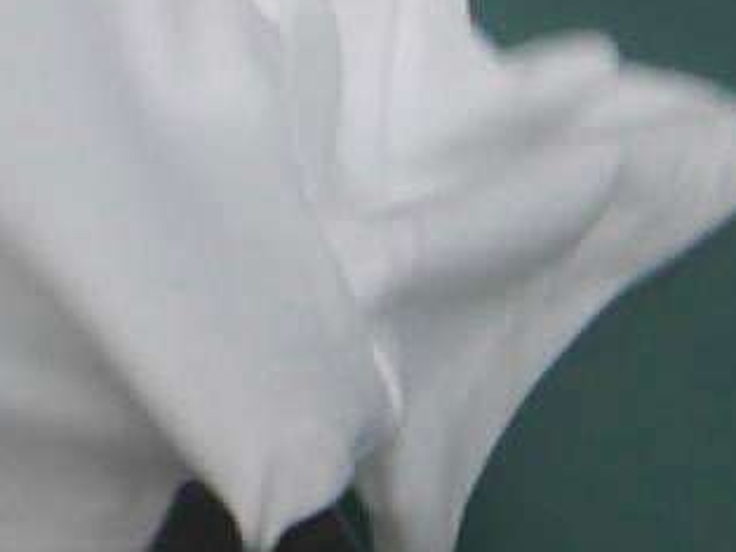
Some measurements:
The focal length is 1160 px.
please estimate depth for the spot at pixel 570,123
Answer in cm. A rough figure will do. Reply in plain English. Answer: The camera sees the spot at pixel 570,123 at a depth of 31 centimetres.
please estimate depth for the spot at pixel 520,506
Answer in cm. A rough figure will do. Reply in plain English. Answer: The camera sees the spot at pixel 520,506 at a depth of 31 centimetres.
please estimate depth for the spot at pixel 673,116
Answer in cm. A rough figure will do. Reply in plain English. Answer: The camera sees the spot at pixel 673,116 at a depth of 32 centimetres.
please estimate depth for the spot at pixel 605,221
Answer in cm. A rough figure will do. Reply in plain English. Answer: The camera sees the spot at pixel 605,221 at a depth of 31 centimetres.
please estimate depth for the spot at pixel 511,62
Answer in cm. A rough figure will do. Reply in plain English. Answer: The camera sees the spot at pixel 511,62 at a depth of 32 centimetres.
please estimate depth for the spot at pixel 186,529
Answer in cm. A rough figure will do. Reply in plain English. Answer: The camera sees the spot at pixel 186,529 at a depth of 10 centimetres.
